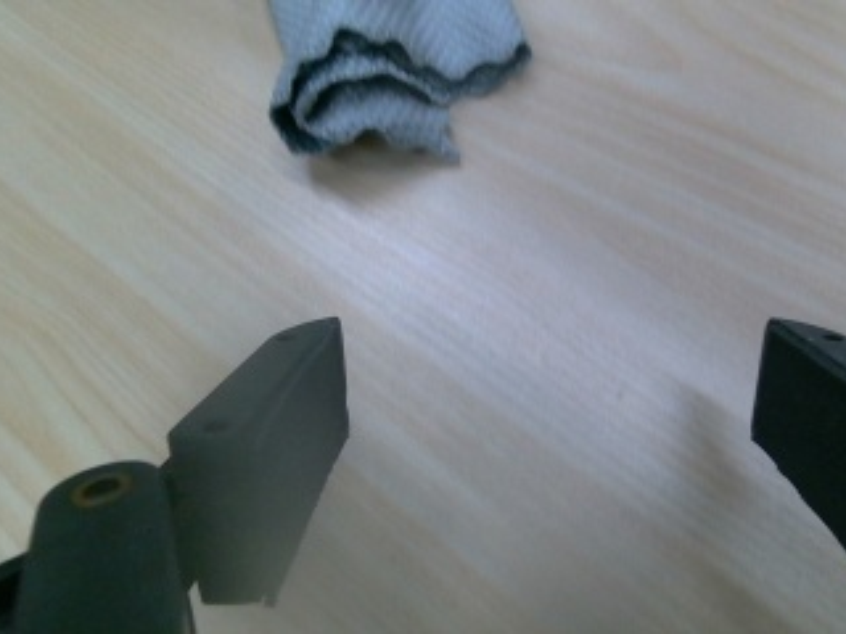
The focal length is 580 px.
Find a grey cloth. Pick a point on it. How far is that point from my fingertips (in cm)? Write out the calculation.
Where the fingertips would meet: pixel (547, 350), depth ≈ 11.2 cm
Grey cloth: pixel (387, 59), depth ≈ 14.0 cm
Forward = object depth − fingertip depth = 14.0 − 11.2 = 2.8 cm
Right of the fingertips ≈ -3.7 cm
Down from the fingertips ≈ -6.9 cm
Total distance = √(forward² + right² + down²) = √(2.8² + (-3.7)² + (-6.9)²) = 8.3 cm
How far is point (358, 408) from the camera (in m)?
0.125
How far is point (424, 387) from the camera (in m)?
0.126
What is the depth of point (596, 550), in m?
0.112
